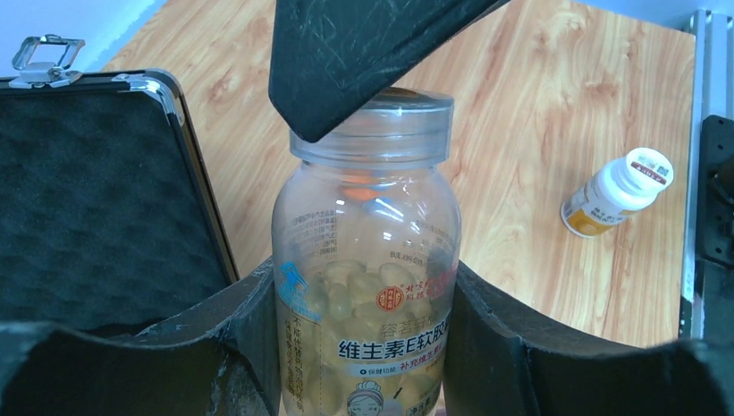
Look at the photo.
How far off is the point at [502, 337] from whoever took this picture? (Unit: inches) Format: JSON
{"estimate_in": 2.9}
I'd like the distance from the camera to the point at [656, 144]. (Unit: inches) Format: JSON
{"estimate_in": 18.2}
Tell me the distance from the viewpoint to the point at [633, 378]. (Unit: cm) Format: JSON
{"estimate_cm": 4.4}
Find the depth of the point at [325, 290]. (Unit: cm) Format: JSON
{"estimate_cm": 8.7}
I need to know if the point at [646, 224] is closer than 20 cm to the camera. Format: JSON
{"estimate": false}
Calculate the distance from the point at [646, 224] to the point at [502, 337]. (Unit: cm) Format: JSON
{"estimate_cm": 43.9}
